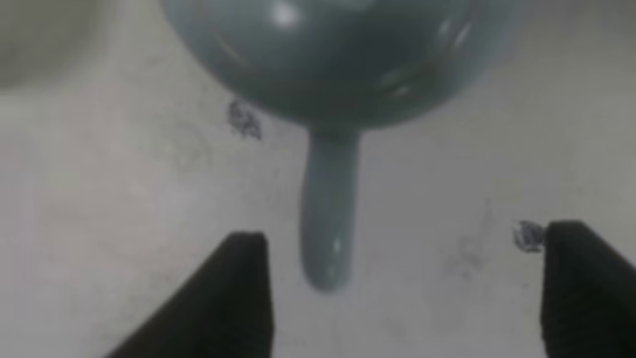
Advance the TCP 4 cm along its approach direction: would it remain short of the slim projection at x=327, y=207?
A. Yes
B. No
A
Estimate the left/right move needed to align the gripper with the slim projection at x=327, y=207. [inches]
Left: 0.6 in.
